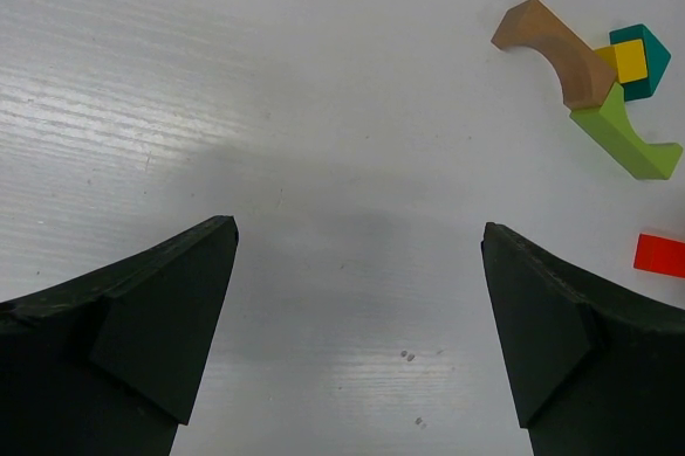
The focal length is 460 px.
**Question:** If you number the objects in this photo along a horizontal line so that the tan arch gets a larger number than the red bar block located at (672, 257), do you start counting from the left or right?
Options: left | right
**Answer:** right

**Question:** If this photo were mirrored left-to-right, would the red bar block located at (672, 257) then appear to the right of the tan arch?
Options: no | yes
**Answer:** no

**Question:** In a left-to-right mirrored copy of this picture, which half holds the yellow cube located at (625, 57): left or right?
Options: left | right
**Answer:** left

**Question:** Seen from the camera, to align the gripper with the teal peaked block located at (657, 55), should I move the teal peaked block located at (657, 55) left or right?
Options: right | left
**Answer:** left

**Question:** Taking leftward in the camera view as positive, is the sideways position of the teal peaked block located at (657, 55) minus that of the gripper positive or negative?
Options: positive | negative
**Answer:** negative

